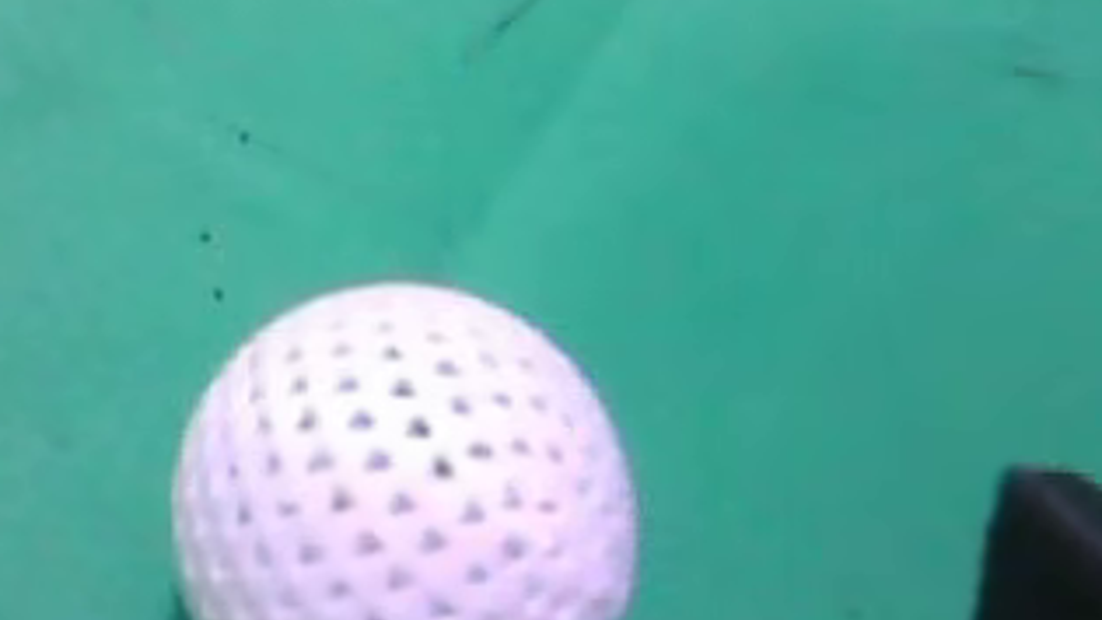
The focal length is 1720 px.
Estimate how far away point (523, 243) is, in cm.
17.7
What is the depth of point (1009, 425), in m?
0.181
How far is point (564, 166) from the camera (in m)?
0.179
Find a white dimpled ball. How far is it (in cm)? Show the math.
Pixel: (400, 492)
Endpoints: (176, 525), (634, 525)
Size in pixels = 634 - 176 = 458 px
Real size ≈ 3.8 cm
Depth = focal length · real size / size in pixels = 1720 · 3.8 / 458 = 14.3 cm
